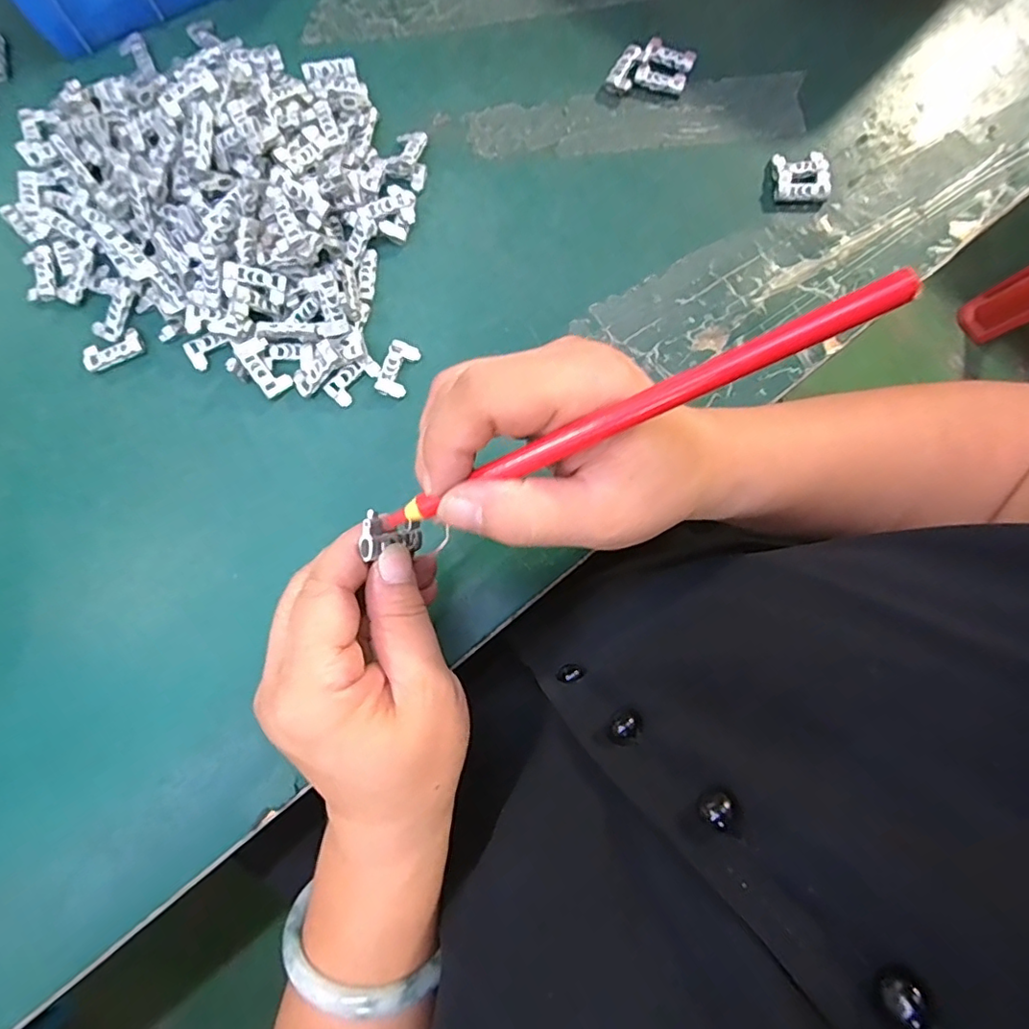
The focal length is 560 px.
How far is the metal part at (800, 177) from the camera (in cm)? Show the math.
Edges: (771, 177), (830, 177)
Physical size: about 3.4 cm
Apparent size = 830 - 771 = 59 px
Distance from the camera = focal length * physical size / apparent size = 560 * 3.4 / 59 = 32.3 cm
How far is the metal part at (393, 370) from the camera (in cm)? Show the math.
Edges: (407, 343), (385, 396)
Physical size: about 3.1 cm
Apparent size = sqrt((407 - 385)^2 + (396 - 343)^2) = 57 px
Distance from the camera = focal length * physical size / apparent size = 560 * 3.1 / 57 = 30.5 cm
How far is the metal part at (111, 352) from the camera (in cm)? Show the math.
Edges: (83, 364), (142, 339)
Physical size: about 3.5 cm
Apparent size = sqrt((142 - 83)^2 + (364 - 339)^2) = 64 px
Distance from the camera = focal length * physical size / apparent size = 560 * 3.5 / 64 = 30.6 cm
